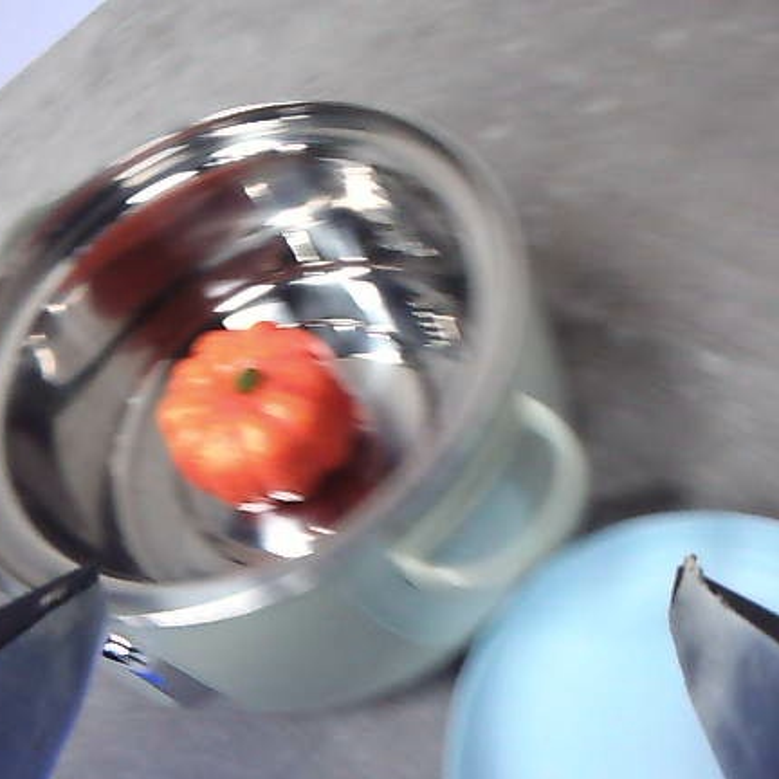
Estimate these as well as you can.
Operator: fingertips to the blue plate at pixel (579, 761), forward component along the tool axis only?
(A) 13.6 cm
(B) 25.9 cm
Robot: (A) 13.6 cm
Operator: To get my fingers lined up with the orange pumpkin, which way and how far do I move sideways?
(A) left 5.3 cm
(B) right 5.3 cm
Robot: (A) left 5.3 cm
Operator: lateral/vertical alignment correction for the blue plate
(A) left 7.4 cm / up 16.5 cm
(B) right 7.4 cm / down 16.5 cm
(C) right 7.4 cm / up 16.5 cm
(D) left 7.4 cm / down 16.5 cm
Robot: (B) right 7.4 cm / down 16.5 cm
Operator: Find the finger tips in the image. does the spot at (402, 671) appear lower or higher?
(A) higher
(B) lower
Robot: (B) lower
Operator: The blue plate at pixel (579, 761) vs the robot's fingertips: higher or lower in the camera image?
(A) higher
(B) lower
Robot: (B) lower
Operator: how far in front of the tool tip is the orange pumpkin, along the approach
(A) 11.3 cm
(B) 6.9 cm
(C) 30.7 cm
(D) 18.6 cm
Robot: (D) 18.6 cm
